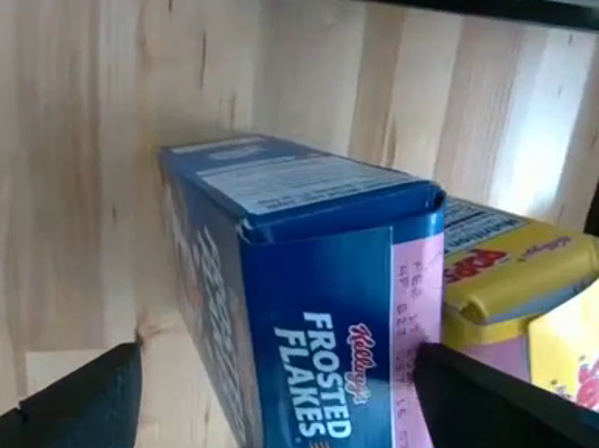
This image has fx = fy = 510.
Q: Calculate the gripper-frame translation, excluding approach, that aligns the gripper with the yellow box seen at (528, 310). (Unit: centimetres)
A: That's 4.9 cm right and 1.3 cm up.
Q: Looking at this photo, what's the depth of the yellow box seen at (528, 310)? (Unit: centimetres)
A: That's 10.4 cm.
